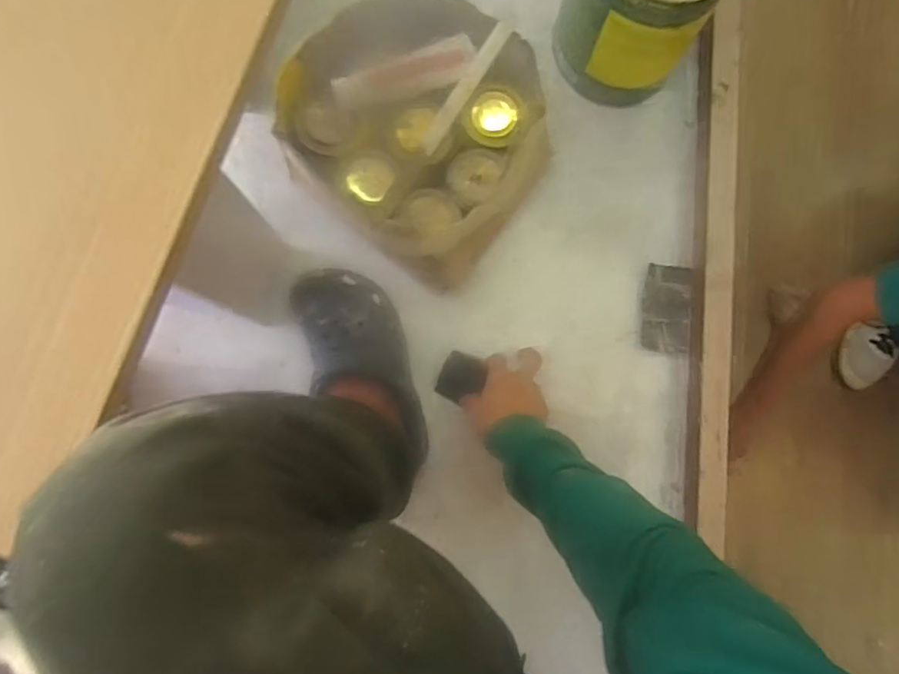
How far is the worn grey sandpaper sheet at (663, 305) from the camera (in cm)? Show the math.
Edge pixels: (671, 265), (663, 355)
True size: about 11.7 cm
Size in the image = sqrt((671 - 663)^2 + (355 - 265)^2) = 90 px
Focal length: about 590 px
Distance = focal length * true size / size in the image = 590 * 11.7 / 90 = 76.7 cm
